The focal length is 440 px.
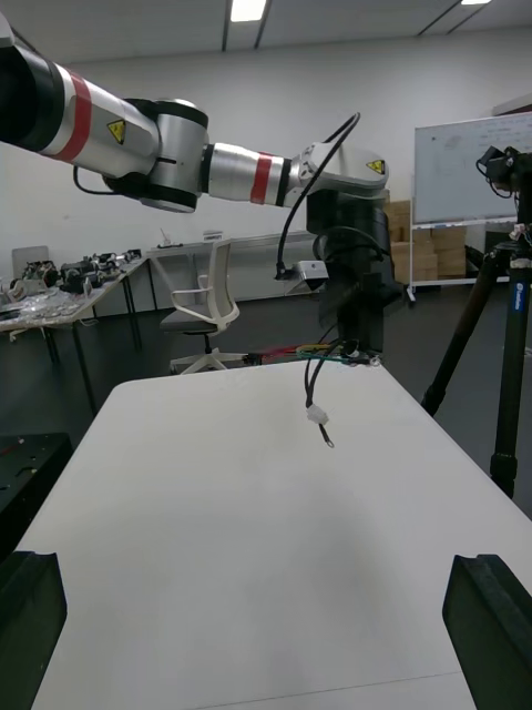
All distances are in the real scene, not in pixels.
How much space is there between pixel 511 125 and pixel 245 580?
501.6 cm

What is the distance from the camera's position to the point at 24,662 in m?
0.080

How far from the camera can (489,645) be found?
80 millimetres

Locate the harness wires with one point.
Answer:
(317, 415)

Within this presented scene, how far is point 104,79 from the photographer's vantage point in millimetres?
4452

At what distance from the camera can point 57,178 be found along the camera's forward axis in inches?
178.83

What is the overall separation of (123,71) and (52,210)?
1.604m

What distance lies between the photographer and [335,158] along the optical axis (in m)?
0.544

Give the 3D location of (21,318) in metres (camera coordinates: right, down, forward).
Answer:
(-1.308, -0.204, 2.377)

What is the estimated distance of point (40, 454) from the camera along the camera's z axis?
76.98 inches

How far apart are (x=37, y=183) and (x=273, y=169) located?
4.894m

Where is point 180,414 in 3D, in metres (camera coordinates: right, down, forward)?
(-0.180, 0.131, 0.983)

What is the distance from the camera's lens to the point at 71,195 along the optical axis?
460.0cm

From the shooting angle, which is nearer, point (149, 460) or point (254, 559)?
point (254, 559)

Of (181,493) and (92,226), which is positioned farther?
(92,226)

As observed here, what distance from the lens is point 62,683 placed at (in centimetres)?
43.1

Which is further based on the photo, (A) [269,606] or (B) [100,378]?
(B) [100,378]

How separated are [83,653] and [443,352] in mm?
3266
